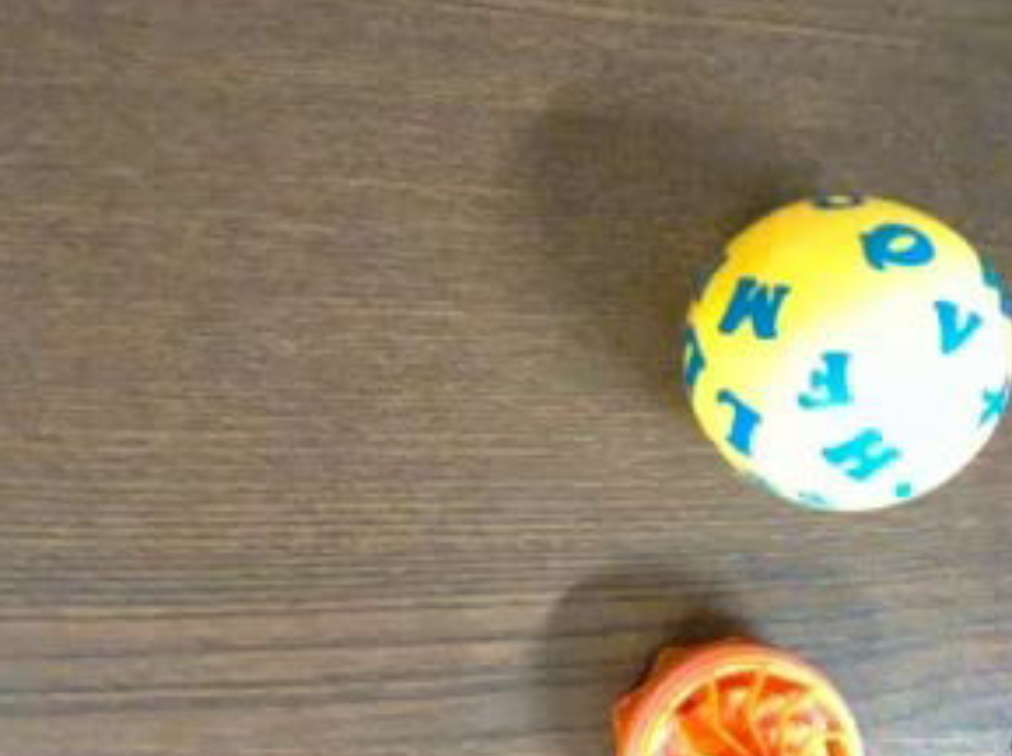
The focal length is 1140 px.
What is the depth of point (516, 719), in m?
0.256
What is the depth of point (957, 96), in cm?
29.0
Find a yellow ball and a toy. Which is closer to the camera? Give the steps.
Yellow ball: at (852, 341), depth ≈ 21.1 cm
Toy: at (737, 726), depth ≈ 23.8 cm
Compare the depths: 21.1 < 23.8
Closer to the camera: yellow ball
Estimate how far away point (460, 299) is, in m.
0.266
